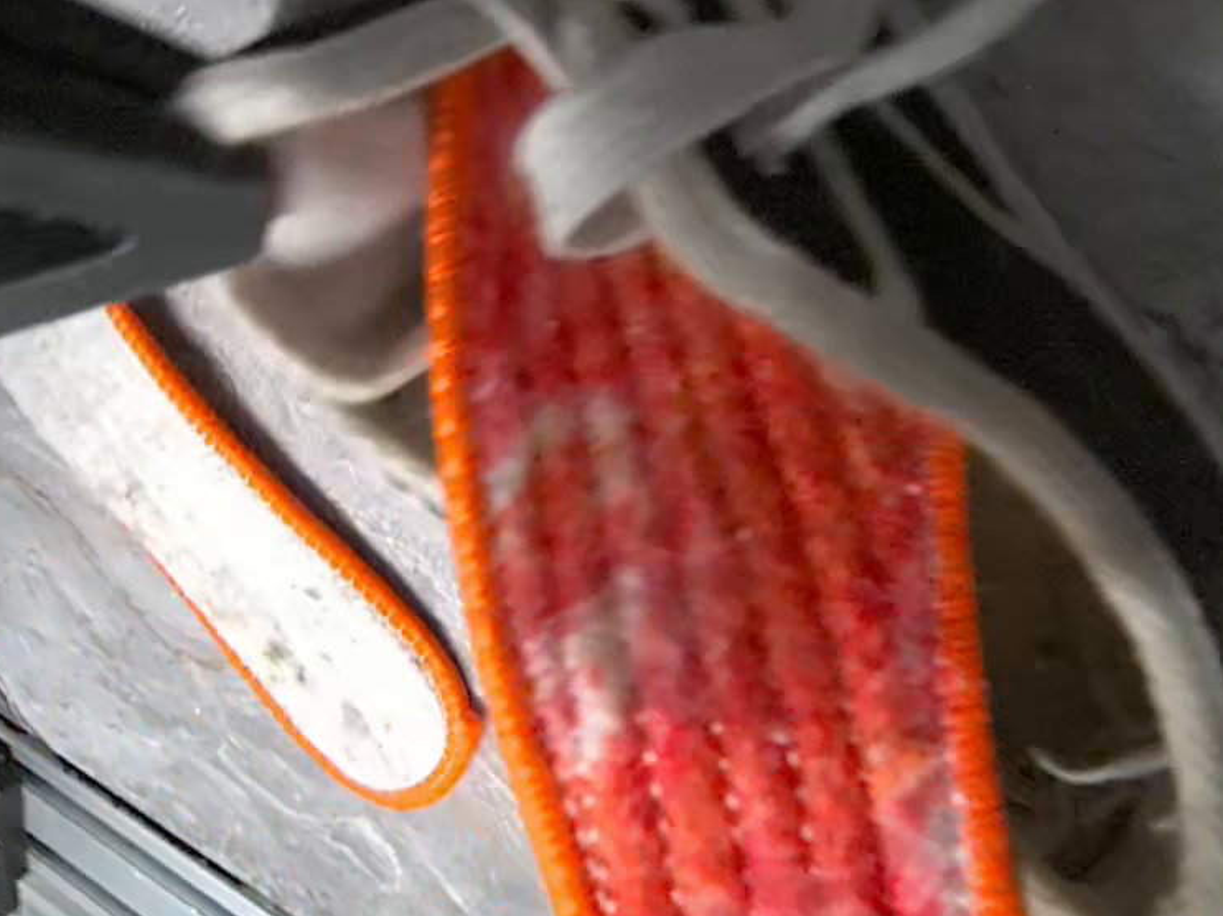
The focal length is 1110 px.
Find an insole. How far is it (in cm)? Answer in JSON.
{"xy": [721, 518], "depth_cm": 13.7}
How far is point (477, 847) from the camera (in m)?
0.28
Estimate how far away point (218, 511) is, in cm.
29.5
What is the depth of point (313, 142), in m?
0.12
